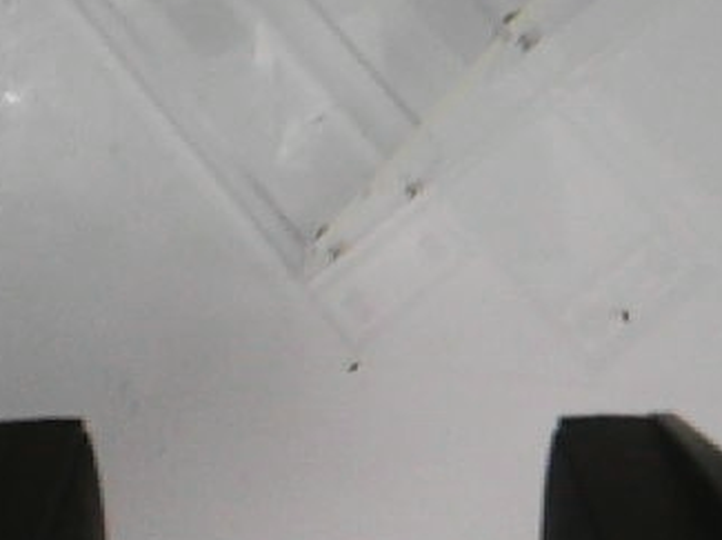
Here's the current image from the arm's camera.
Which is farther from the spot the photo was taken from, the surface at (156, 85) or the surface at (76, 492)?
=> The surface at (156, 85)
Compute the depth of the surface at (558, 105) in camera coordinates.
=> Approx. 37.2 centimeters
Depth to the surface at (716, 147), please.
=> Approx. 37.5 centimeters
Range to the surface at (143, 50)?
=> Approx. 35.9 centimeters
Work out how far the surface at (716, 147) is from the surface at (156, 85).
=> Approx. 18.9 centimeters
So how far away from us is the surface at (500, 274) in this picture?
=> Approx. 35.4 centimeters
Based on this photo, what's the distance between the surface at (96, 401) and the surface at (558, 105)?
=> Approx. 18.0 centimeters
